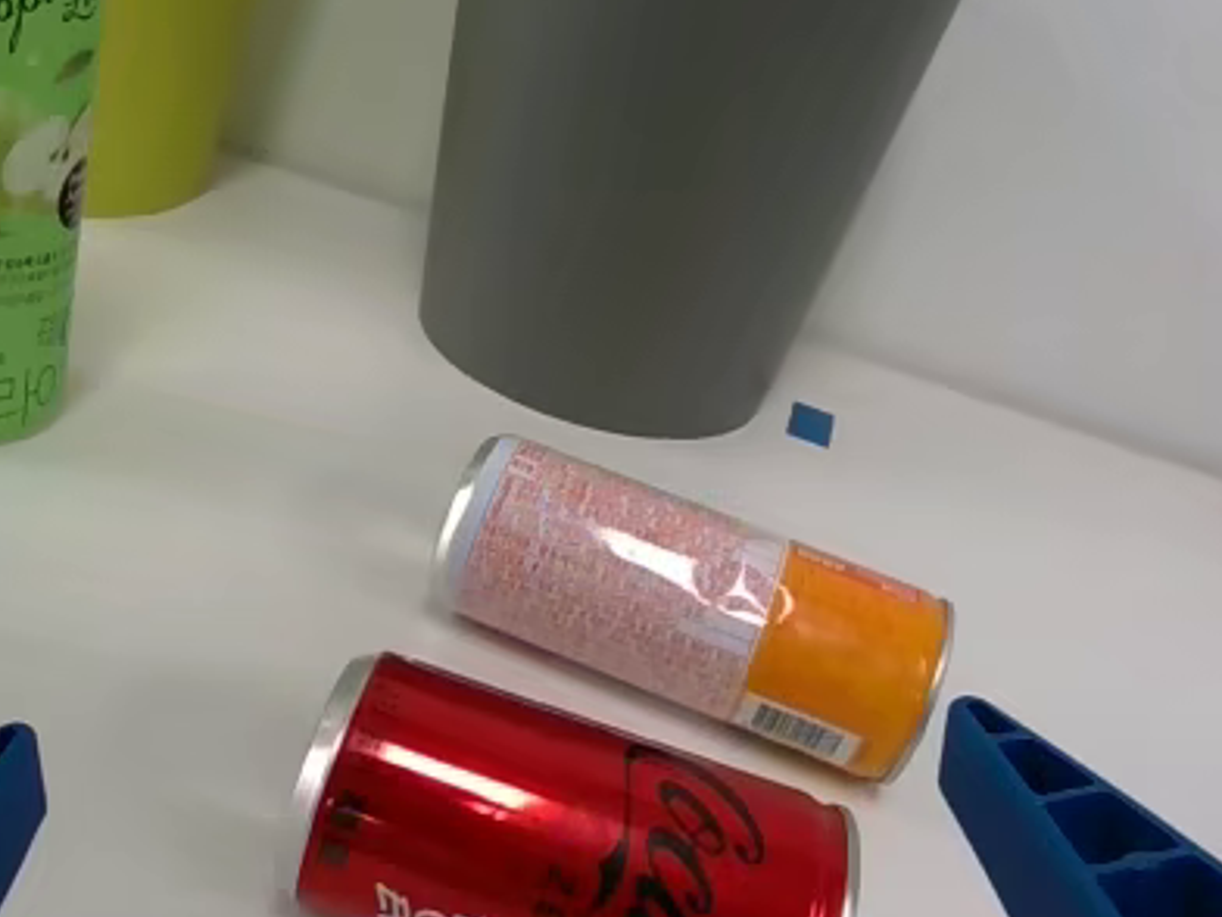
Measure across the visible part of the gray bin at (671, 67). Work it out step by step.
Actual size ≈ 16.7 cm
Edges: (452, 47), (875, 168)
Size in the image = √((875 − 452)² + (168 − 47)²) = 440 px
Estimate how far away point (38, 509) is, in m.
0.350
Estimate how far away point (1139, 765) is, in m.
0.366
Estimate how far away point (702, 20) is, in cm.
39.6
